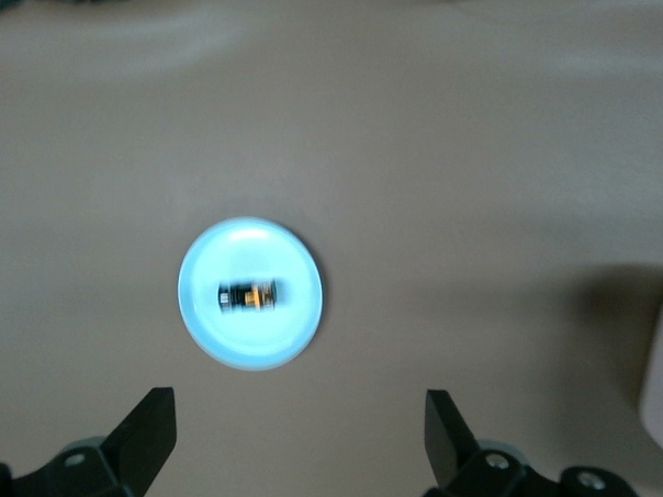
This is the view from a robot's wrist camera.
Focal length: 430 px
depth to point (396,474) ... 0.532 metres
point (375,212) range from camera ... 0.506 metres
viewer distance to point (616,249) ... 0.474 metres
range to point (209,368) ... 0.554 metres
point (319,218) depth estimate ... 0.517 metres
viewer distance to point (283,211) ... 0.522 metres
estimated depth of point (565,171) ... 0.474 metres
